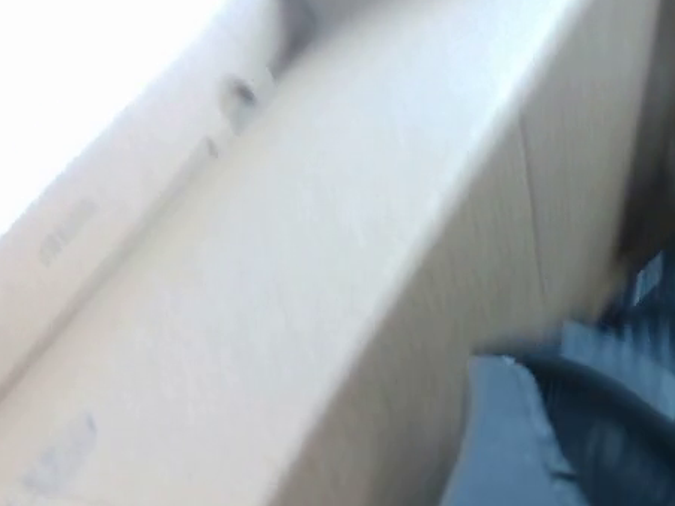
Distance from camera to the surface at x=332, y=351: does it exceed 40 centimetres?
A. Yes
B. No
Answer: B
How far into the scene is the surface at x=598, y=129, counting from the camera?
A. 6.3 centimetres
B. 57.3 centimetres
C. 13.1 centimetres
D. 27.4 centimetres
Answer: D
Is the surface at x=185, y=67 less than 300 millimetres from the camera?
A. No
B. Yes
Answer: A
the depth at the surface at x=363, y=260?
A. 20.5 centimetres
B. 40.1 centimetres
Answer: A
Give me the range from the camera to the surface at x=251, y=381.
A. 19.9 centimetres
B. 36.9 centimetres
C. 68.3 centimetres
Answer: A
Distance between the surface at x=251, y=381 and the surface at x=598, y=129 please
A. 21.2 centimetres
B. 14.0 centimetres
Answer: B
